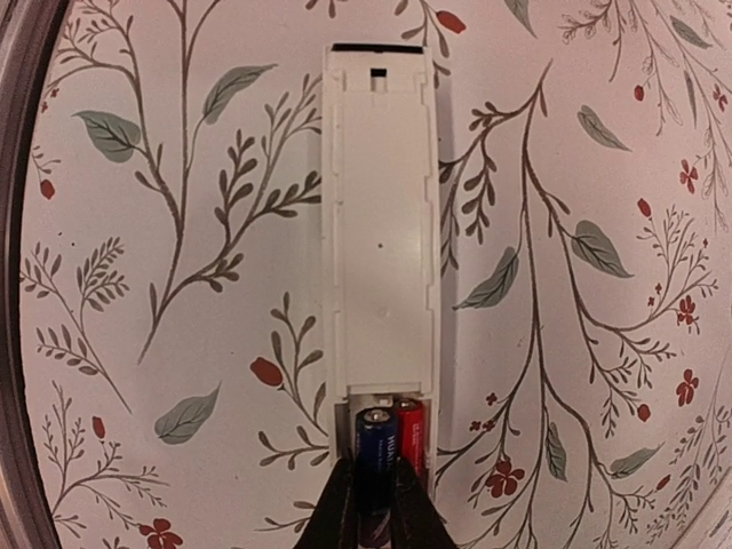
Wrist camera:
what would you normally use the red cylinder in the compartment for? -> It looks like a battery, so it's for powering a small device.
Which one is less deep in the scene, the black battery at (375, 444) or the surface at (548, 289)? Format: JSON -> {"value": "black battery at (375, 444)"}
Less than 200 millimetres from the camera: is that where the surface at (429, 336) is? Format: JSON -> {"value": true}
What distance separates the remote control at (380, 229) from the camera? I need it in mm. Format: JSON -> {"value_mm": 92}
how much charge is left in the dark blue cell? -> Can't tell from a photo.
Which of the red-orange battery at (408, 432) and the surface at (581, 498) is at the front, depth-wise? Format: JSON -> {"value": "red-orange battery at (408, 432)"}
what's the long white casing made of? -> It looks like plastic.
